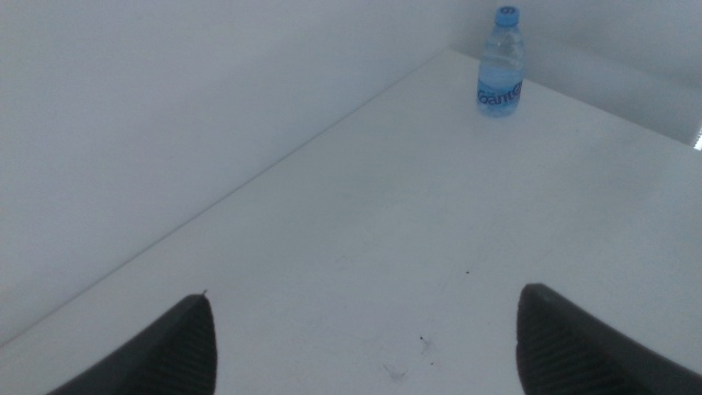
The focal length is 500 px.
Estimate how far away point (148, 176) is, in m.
0.622
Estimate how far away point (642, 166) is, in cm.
65.5
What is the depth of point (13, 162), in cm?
50.3
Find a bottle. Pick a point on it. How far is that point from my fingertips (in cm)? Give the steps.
Where the fingertips would meet: at (371, 319), depth ≈ 11.9 cm
Bottle: at (500, 76), depth ≈ 71.6 cm
Forward = object depth - fingertip depth = 71.6 - 11.9 = 59.7 cm
Right of the fingertips ≈ 20.4 cm
Down from the fingertips ≈ -20.7 cm
Straight-line distance = √(forward² + right² + down²) = √(59.7² + 20.4² + (-20.7)²) = 66.4 cm
